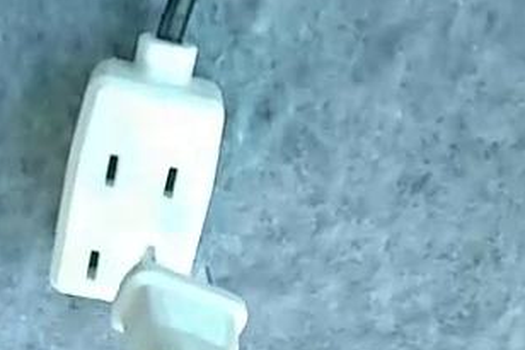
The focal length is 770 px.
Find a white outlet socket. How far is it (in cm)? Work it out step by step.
Position in the image: (140, 185)
Endpoints: (113, 296), (169, 44)
Span in pixels = sqrt((169 - 113)^2 + (296 - 44)^2) = 258 px
Actual span: about 5.4 cm
Depth = focal length * actual span / span in pixels = 770 * 5.4 / 258 = 16.1 cm
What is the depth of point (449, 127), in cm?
17.5
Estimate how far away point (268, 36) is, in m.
0.164
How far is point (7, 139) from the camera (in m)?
0.168
